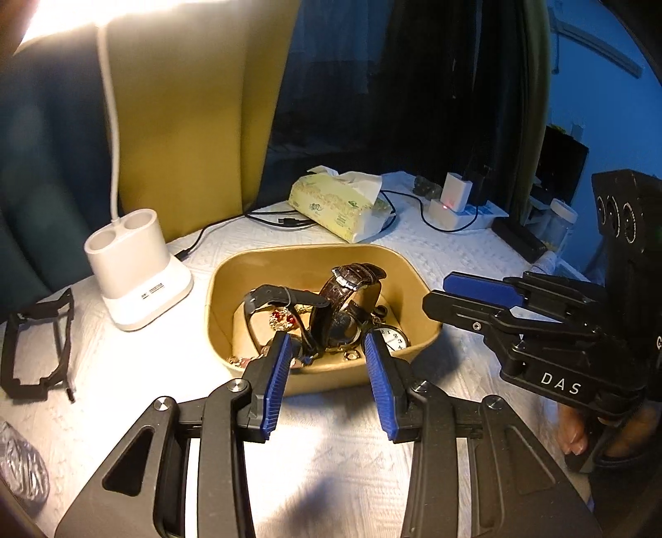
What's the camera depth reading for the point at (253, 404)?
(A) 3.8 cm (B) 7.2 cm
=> (B)
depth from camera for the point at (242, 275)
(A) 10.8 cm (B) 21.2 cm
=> (B)
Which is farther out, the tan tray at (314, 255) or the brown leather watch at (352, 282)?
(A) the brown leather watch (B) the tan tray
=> (B)
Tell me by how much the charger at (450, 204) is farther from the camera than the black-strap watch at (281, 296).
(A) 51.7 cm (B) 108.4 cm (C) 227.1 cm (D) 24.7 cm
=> (D)
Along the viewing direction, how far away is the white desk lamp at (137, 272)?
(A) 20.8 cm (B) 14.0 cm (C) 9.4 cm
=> (A)
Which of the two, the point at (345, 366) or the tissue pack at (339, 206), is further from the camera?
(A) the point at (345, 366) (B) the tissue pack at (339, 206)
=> (B)
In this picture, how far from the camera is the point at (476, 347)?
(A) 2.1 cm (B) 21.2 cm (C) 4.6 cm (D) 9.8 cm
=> (B)
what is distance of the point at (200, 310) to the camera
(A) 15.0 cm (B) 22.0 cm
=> (B)
